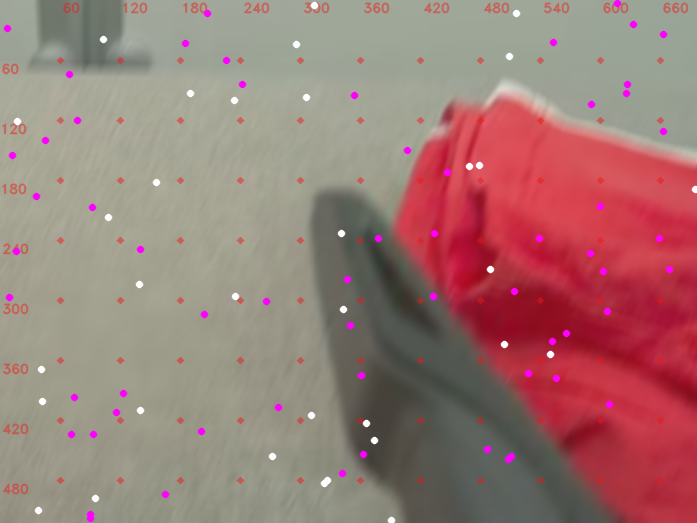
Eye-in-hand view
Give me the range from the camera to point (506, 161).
~24.6 centimetres.
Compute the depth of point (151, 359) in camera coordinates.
~23.6 centimetres.
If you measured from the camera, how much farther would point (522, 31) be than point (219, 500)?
~52.0 centimetres.
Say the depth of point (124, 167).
~30.0 centimetres.
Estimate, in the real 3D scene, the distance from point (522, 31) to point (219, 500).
~59.2 centimetres.
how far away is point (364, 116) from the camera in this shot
~35.0 centimetres.
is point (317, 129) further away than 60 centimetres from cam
No.
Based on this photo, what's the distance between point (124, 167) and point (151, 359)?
~8.9 centimetres.
